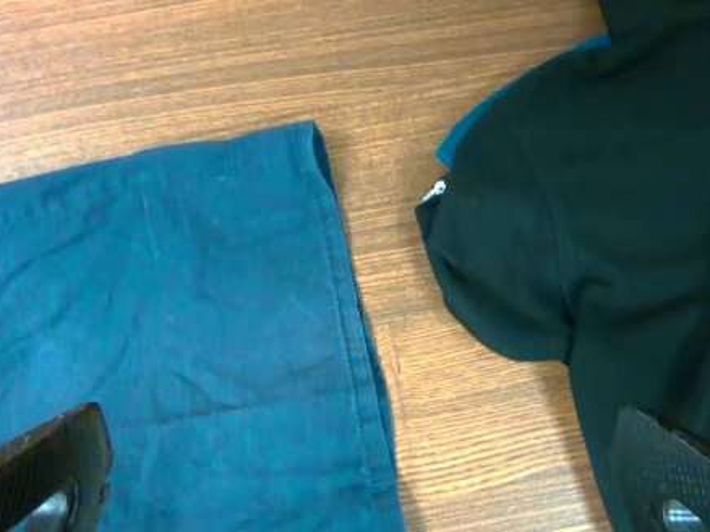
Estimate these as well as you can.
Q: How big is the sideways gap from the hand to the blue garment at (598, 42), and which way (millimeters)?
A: Approximately 145 millimeters to the right.
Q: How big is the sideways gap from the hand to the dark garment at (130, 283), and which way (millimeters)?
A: Approximately 147 millimeters to the left.
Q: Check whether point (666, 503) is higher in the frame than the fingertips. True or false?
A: False.
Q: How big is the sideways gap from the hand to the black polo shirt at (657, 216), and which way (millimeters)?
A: Approximately 164 millimeters to the right.
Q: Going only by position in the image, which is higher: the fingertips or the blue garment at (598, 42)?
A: In the image, the blue garment at (598, 42) appears higher than the fingertips.
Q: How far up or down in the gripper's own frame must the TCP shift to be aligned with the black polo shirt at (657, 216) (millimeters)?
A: Move 44 millimeters down.
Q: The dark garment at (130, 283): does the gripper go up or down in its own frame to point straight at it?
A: You'd move down.
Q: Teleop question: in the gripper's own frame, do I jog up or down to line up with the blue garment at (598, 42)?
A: It's up.
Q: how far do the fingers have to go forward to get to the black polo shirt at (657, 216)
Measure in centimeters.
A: Looks like 21.2 centimeters.
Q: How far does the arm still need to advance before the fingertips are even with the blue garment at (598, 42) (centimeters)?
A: Estimated 29.0 centimeters.
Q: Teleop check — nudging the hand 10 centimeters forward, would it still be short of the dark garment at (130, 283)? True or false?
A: true
